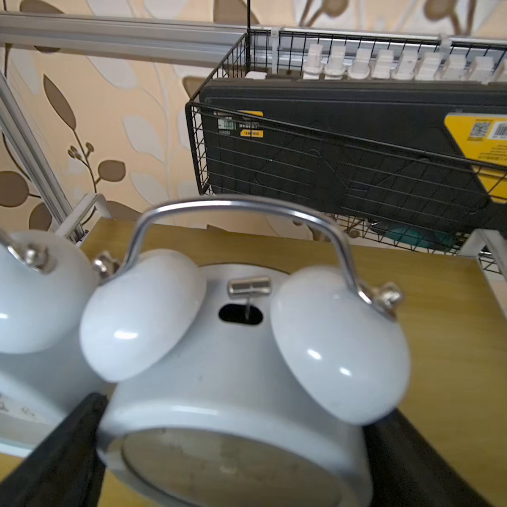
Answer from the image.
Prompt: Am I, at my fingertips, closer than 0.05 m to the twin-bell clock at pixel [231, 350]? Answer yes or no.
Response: yes

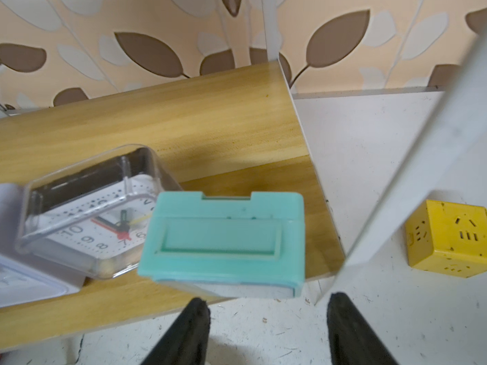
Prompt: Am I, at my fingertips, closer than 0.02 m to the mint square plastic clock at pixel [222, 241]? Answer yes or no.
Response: no

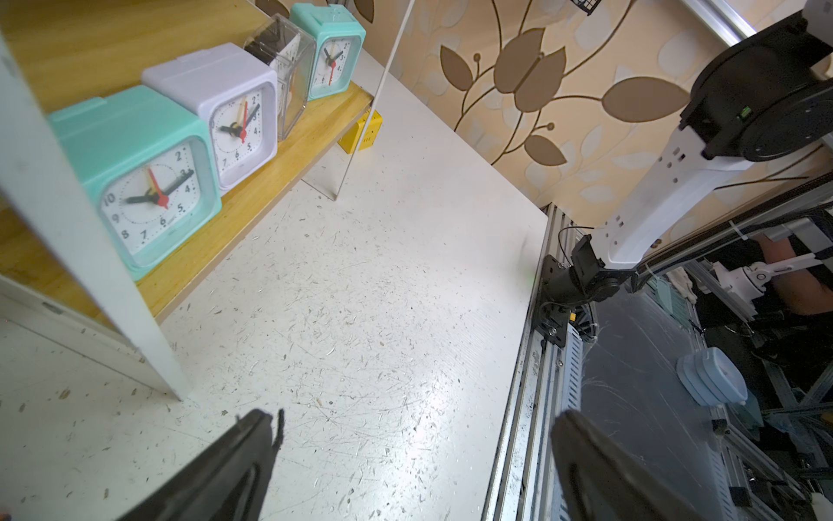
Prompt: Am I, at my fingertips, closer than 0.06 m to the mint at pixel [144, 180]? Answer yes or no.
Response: no

